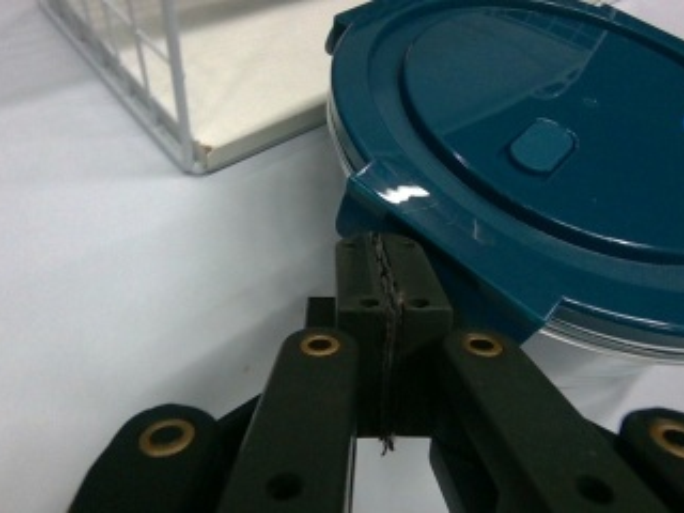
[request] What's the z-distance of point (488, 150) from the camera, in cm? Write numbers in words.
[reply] eleven centimetres
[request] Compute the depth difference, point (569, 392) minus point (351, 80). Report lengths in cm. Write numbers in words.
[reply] three centimetres
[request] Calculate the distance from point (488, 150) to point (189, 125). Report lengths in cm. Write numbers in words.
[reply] eleven centimetres
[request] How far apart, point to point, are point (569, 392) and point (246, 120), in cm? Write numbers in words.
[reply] sixteen centimetres
